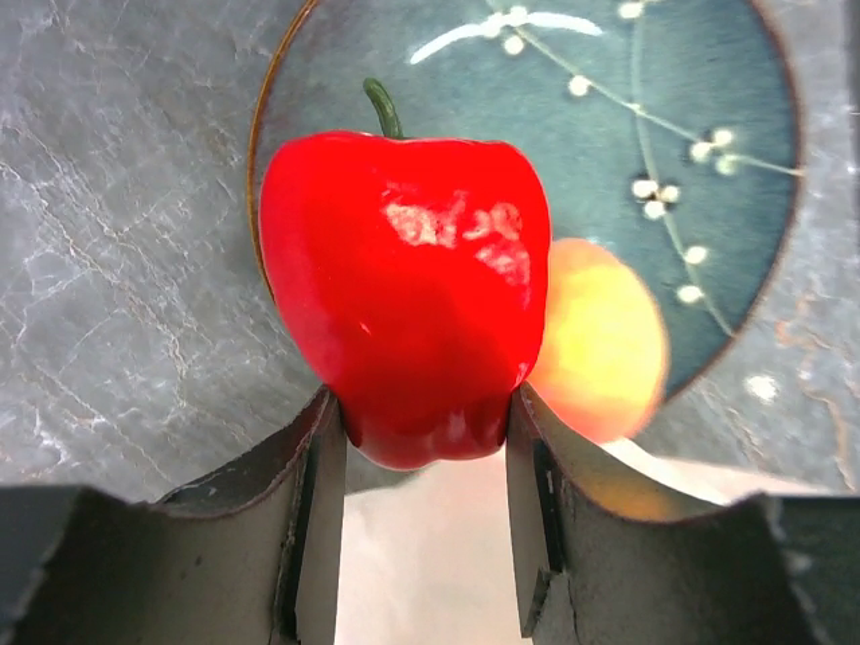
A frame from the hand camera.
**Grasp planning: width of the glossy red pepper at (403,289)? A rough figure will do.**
About 7 cm, judging by the image.

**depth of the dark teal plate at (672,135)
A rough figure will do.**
Roughly 21 cm.

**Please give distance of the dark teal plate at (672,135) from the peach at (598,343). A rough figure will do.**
Close to 10 cm.

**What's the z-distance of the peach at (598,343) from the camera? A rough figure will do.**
I'd say 17 cm.

